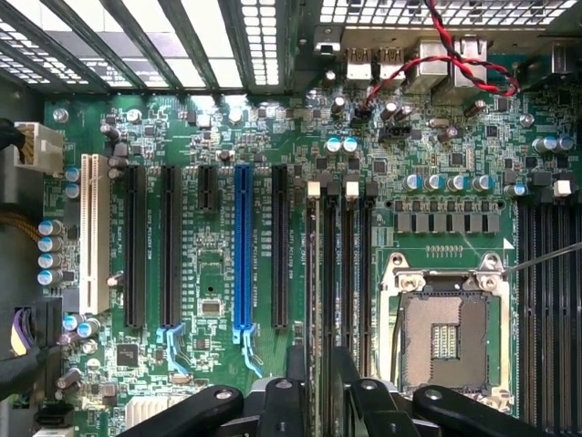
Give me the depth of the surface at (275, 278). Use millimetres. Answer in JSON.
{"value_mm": 202}

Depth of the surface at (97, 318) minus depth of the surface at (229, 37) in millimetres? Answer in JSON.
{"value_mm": 57}

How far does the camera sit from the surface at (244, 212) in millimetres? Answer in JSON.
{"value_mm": 199}

